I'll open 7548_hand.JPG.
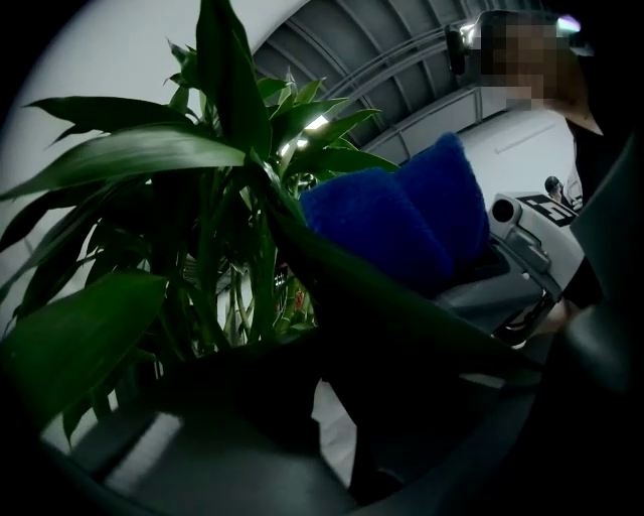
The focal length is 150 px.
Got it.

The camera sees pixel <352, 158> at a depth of 21.7 cm.
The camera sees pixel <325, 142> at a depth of 26.0 cm.
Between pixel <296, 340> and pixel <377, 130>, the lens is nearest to pixel <296, 340>.
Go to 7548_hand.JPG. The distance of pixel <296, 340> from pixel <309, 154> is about 25.0 cm.
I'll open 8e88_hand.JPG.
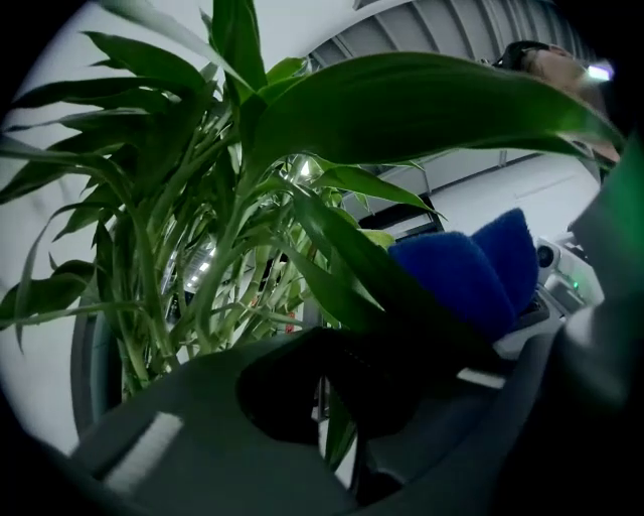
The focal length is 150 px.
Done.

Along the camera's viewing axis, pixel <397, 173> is 179.9 cm out.
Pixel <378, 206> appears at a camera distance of 227.7 cm.
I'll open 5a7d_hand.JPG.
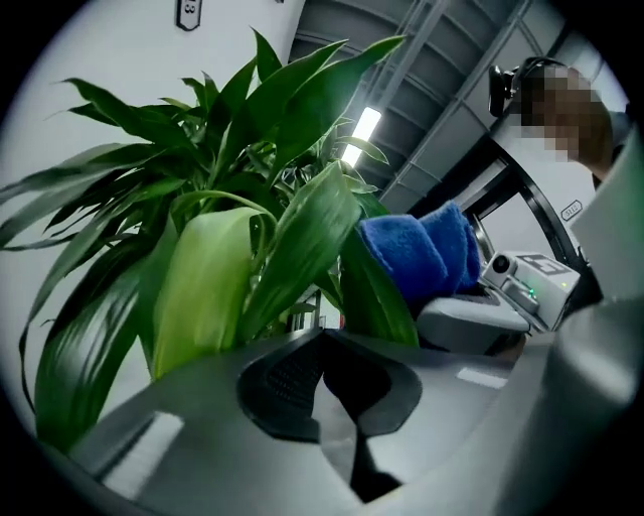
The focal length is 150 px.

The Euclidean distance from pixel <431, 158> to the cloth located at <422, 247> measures 223.5 cm.
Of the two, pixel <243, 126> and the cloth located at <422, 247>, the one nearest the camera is the cloth located at <422, 247>.
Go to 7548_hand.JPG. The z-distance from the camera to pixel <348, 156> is 21.6 cm.
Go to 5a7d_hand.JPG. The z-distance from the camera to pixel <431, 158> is 144.3 cm.
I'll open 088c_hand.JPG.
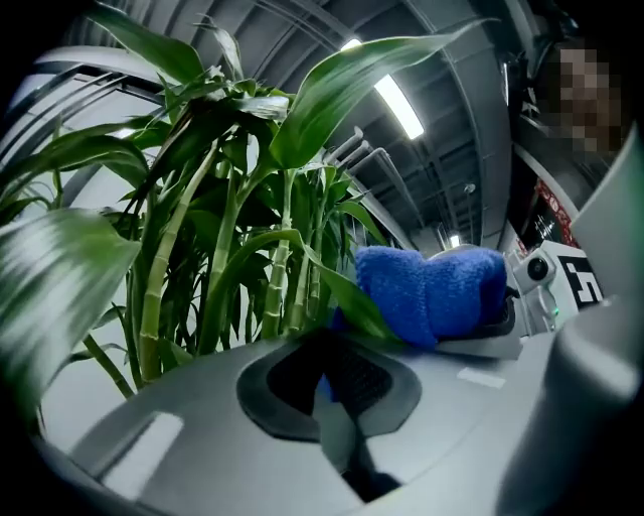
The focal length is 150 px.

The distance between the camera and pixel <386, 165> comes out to 161.6 cm.
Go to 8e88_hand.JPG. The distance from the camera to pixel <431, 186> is 186.8 cm.
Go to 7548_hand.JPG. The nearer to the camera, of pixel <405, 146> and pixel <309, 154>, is pixel <309, 154>.
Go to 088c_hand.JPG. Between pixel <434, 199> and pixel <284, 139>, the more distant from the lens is pixel <434, 199>.
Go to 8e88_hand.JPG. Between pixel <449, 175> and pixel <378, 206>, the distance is 118.6 cm.
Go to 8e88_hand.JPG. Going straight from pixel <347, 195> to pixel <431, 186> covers 130.1 cm.
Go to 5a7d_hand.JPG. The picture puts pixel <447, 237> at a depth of 6.5 cm.
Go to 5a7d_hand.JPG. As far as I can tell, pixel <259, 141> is 18.9 cm from the camera.
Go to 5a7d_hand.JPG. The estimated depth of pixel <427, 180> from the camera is 171.9 cm.
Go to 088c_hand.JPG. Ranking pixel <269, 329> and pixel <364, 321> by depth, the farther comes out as pixel <269, 329>.
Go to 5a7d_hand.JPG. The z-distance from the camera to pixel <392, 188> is 198.1 cm.
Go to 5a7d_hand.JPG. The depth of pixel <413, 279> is 7.0 cm.
